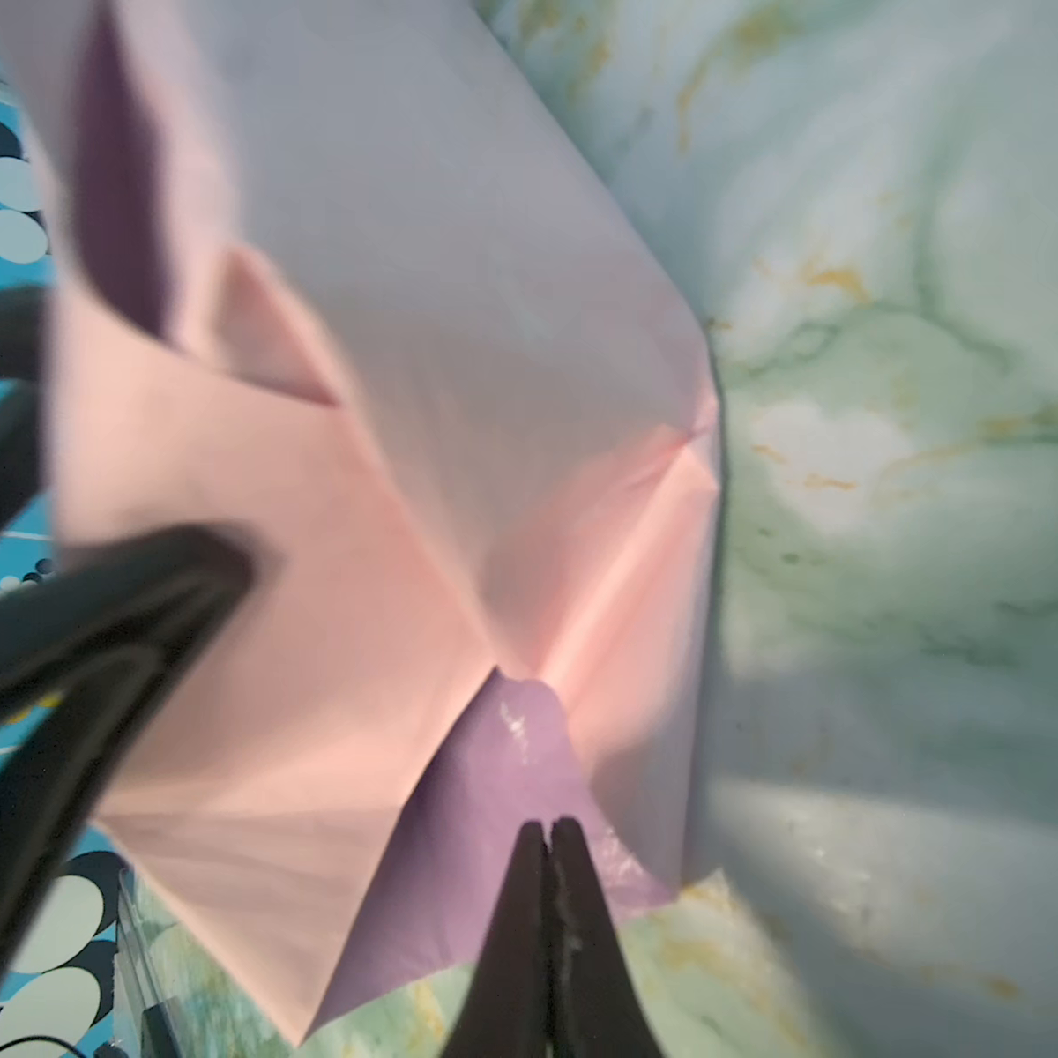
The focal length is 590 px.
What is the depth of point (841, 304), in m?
0.083
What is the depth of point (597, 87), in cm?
12.0
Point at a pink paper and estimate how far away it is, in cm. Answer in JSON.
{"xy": [305, 163], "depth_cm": 6.6}
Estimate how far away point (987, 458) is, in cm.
7.0
